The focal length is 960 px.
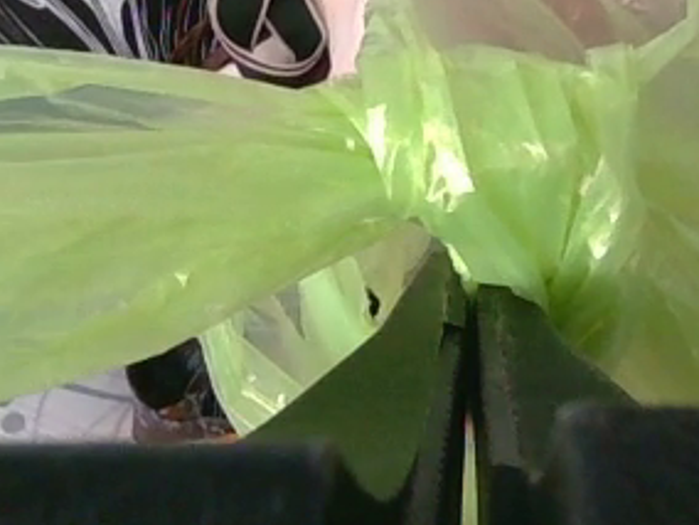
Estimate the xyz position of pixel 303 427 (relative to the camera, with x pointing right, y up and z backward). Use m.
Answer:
(-0.004, -0.014, -0.084)

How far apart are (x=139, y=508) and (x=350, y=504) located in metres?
0.01

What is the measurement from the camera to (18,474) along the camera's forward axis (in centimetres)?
3.6

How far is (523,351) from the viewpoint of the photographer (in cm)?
10.0

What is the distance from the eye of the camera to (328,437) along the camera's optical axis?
0.08 metres

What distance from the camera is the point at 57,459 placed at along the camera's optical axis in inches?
1.43

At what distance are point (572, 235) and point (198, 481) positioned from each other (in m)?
0.10

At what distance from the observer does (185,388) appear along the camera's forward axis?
745 mm

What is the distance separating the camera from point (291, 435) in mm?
82

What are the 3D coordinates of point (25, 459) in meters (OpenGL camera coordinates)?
(-0.011, -0.007, -0.036)

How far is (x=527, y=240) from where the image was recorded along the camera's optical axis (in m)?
0.13

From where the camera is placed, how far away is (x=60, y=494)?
0.04 meters

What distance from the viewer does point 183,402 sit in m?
0.74

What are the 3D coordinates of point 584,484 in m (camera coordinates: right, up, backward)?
(0.008, -0.008, -0.033)
